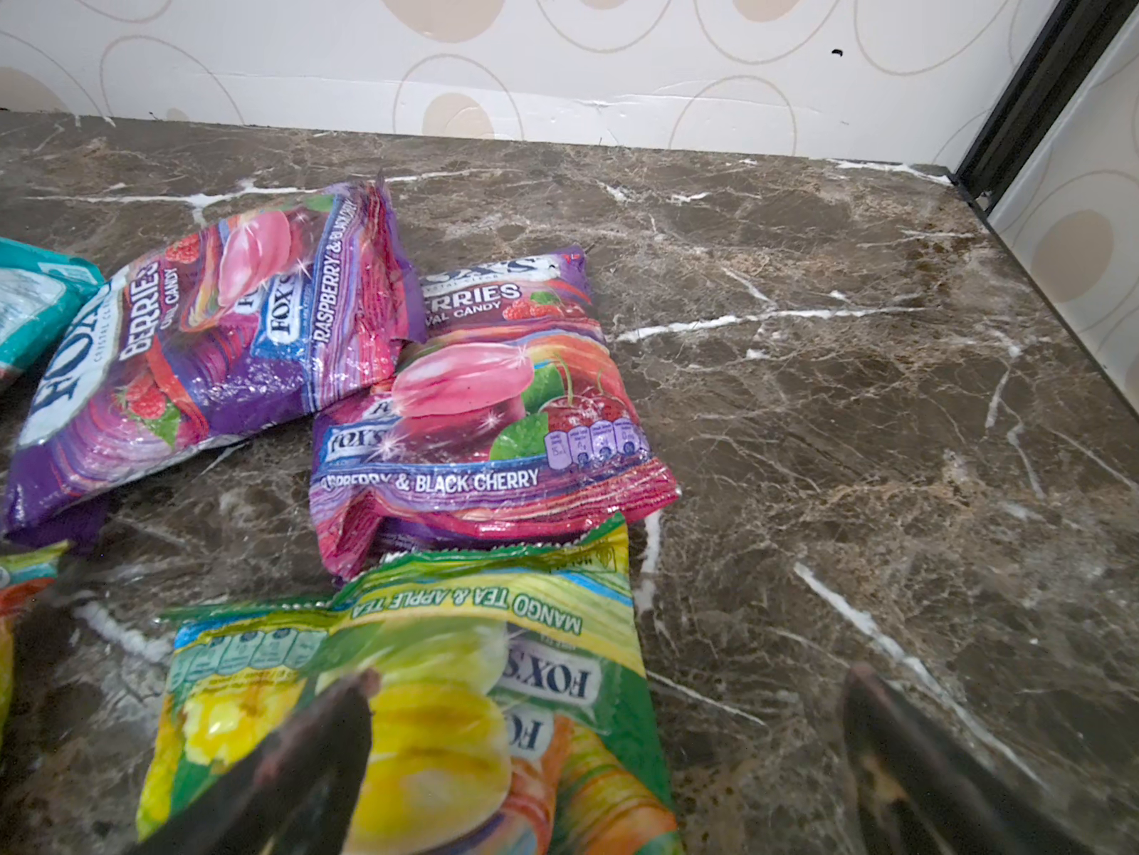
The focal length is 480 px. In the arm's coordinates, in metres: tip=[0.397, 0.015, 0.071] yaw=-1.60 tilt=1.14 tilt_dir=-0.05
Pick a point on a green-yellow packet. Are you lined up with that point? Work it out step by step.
Green-yellow packet: pixel (440, 666)
Going straight down, the gripper lands at: (594, 728)
Gap right in the image ≈ -0.039 m
Gap up in the image ≈ 0.012 m
Image right, in the arm's axes = (cos(yaw), sin(yaw)) = (cos(-1.60), sin(-1.60)) = (-0.029, -1.000)
Image up, in the arm's axes = (-sin(yaw), cos(yaw)) = (1.000, -0.029)
Move = gap right * image right + gap up * image up = -0.039 * (-0.029, -1.000) + 0.012 * (1.000, -0.029) = (0.013, 0.039) m
New position = tip + move = (0.397, 0.015) + (0.013, 0.039) = (0.410, 0.054) m
Distance to move = sqrt(0.013^2 + 0.039^2) = 0.041 m
Lined up (within 0.02 m)? 0.041 >= 0.02, so no
